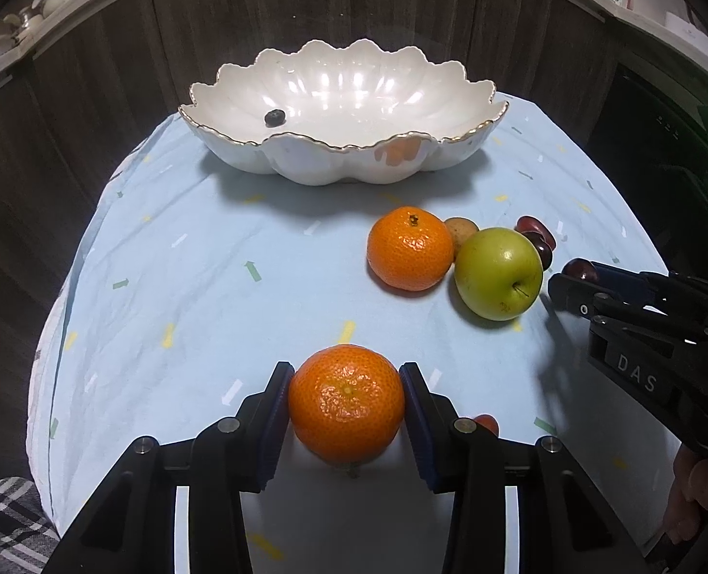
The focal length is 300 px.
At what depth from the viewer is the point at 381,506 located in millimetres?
100

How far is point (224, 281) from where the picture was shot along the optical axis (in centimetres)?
16.3

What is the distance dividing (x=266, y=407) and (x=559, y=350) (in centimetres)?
15.8

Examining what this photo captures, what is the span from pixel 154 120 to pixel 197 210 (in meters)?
0.50

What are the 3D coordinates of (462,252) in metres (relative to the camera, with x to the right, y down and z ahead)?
(0.054, -0.018, 0.142)

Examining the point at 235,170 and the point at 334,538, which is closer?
the point at 334,538

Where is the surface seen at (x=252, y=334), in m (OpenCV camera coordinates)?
(-0.052, 0.024, 0.145)

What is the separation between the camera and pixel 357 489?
105 millimetres

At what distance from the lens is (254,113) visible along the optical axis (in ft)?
0.85

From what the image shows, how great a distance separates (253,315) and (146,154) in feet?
0.85

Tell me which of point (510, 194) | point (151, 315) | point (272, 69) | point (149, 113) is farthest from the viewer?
point (149, 113)

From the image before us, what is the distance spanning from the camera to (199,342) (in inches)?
5.53

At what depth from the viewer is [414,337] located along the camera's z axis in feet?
0.48

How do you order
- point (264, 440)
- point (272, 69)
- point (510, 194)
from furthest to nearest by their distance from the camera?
point (272, 69) > point (510, 194) > point (264, 440)

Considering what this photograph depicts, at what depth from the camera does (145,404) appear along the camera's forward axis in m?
0.12

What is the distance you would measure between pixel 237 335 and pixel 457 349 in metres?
0.11

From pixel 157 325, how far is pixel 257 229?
8.8 centimetres

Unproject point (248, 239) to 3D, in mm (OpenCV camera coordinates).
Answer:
(-67, -31, 181)

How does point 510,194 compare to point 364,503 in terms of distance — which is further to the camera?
point 510,194

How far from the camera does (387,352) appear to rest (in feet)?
0.47

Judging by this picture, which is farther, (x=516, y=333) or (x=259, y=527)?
(x=516, y=333)

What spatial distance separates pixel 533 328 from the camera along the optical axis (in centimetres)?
14.9

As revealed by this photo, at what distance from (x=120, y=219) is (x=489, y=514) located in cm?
29.0
